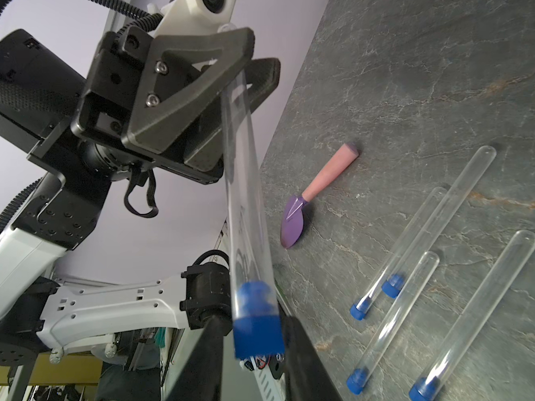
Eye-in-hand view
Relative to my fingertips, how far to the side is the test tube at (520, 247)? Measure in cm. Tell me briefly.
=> Roughly 20.3 cm right for the test tube at (520, 247).
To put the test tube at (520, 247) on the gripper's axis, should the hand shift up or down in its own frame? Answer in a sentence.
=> To aim directly at the test tube at (520, 247), the end effector must shift, in its own frame, down.
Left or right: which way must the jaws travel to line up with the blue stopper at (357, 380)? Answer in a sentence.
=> I'm going with right.
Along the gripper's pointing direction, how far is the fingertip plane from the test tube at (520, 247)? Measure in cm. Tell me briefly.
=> Approximately 10.1 cm.
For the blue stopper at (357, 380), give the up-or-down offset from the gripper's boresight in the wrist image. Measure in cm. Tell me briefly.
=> Looks like 20.8 cm down.
